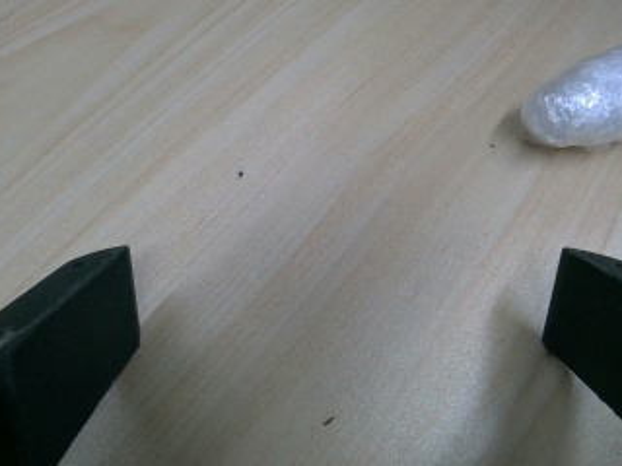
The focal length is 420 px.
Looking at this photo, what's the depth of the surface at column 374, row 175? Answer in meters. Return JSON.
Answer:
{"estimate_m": 0.118}
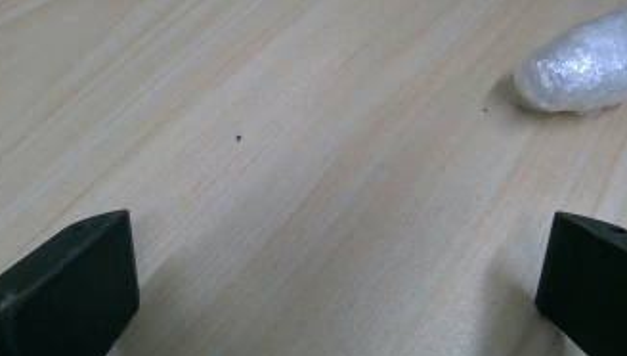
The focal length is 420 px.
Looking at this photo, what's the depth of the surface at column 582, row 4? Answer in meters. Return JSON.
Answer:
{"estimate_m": 0.149}
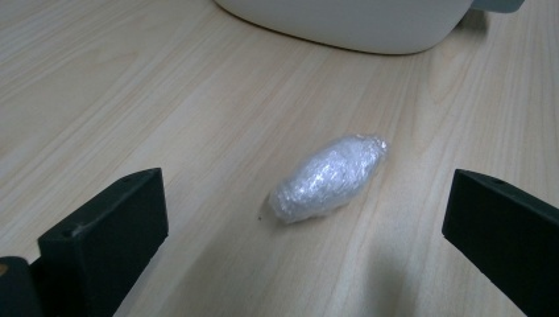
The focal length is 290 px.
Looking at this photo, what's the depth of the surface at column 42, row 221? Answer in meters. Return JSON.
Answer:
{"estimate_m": 0.115}
